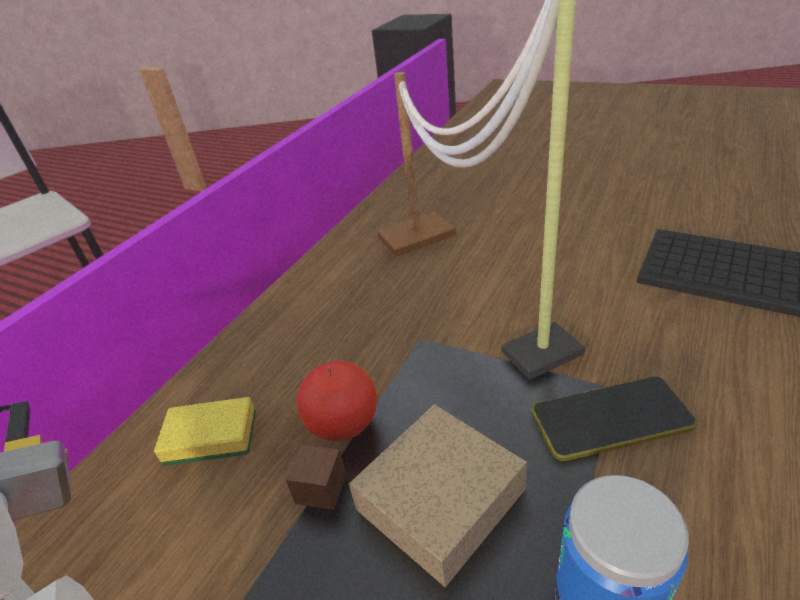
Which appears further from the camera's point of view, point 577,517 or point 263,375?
point 263,375

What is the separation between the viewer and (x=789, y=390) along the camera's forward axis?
0.56 metres

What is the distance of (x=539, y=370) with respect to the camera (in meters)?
0.61

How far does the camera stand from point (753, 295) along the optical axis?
66.7 centimetres

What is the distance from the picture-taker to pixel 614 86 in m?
1.36

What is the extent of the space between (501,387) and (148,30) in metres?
3.77

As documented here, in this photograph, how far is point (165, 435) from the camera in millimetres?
575

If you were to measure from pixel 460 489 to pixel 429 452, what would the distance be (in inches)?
1.87

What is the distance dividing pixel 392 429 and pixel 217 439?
183 mm

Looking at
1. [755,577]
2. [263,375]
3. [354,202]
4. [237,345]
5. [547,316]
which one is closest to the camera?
[755,577]

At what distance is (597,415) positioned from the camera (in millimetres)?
556

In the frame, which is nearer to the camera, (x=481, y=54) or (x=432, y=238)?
(x=432, y=238)

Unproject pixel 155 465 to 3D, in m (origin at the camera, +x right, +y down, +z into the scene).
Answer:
(-0.262, 0.177, 0.579)

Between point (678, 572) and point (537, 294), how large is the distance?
44.0 centimetres

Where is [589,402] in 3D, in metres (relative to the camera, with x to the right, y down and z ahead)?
(0.200, 0.108, 0.570)

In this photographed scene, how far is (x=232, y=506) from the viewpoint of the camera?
52.9 cm

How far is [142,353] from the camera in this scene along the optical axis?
815 millimetres
